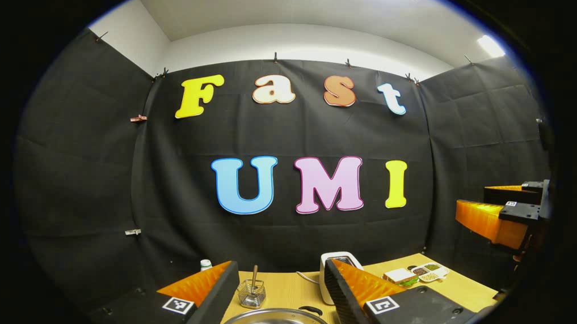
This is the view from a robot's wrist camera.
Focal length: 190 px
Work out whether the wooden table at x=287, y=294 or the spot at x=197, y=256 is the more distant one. the spot at x=197, y=256
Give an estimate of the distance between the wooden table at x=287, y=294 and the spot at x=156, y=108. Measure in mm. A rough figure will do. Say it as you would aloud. one thousand three hundred forty-four millimetres
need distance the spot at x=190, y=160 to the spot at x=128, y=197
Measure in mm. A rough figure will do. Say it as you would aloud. four hundred seventy millimetres
